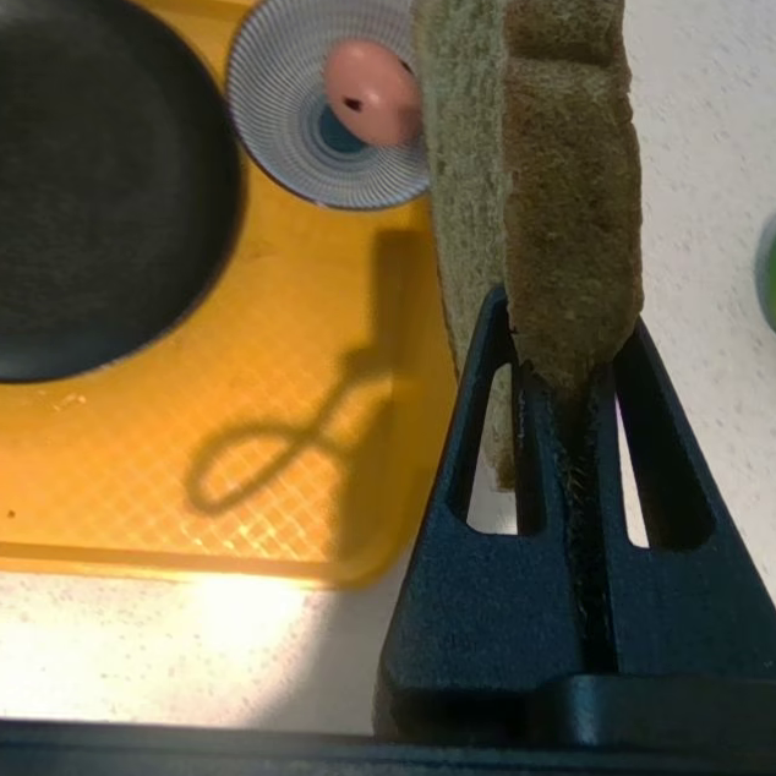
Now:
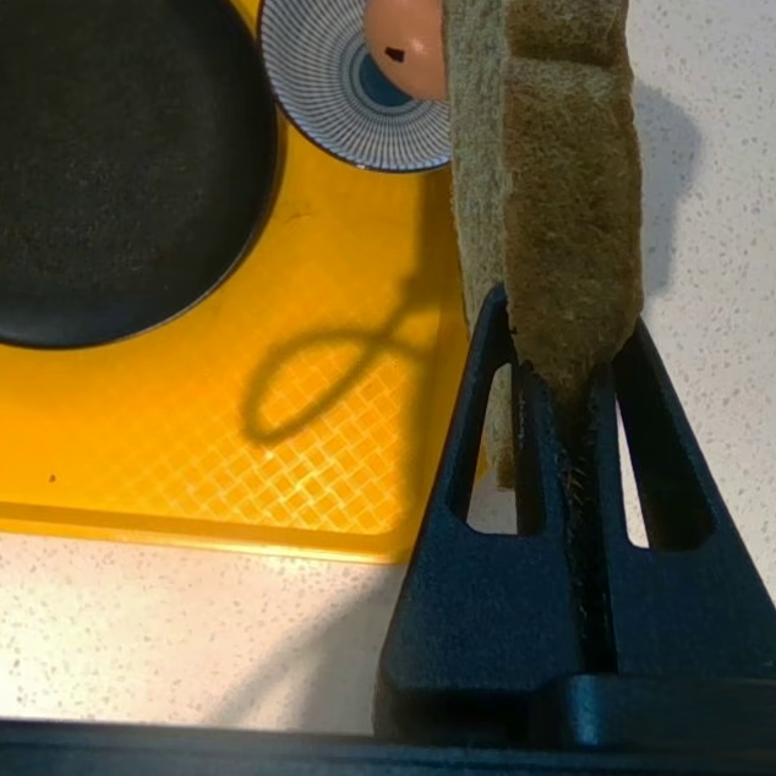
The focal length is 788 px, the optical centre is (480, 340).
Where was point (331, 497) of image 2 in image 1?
[291, 526]
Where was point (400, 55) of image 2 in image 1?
[358, 105]
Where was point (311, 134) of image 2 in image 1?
[274, 174]
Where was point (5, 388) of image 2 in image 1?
out of view
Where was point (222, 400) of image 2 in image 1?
[184, 432]
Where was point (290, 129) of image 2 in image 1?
[253, 171]
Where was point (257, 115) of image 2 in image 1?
[222, 160]
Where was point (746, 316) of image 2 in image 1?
[681, 346]
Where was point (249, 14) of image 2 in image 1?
[214, 68]
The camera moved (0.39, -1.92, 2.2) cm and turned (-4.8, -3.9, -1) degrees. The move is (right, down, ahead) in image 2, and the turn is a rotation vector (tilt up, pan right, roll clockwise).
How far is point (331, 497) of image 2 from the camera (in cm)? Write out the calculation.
Match in image 1: (291, 526)
Lens distortion: small
Corrected for the turn = (291, 526) rotated by (4.8, 3.9, 1) degrees = (347, 453)
Shift in y = 453 - 497 = -44 px
Pixels from centre = 453 - 340 = 113 px
Depth = (focal length * move down - pixels from centre * move ahead) / shift = (788 * (-1.92) - 113 * 2.2) / (-44) = (-1512.96 - 248.6) / (-44) = -1761.56 / (-44) = 40.0 cm
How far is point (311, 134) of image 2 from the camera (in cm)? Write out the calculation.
Match in image 1: (274, 174)
Lens distortion: small
Corrected for the turn = (274, 174) rotated by (4.8, 3.9, 1) degrees = (330, 104)
Shift in y = 104 - 134 = -30 px
Pixels from centre = 104 - 340 = -236 px
Depth = (focal length * move down - pixels from centre * move ahead) / shift = (788 * (-1.92) - (-236) * 2.2) / (-30) = (-1512.96 - (-519.2)) / (-30) = -993.76 / (-30) = 33.1 cm
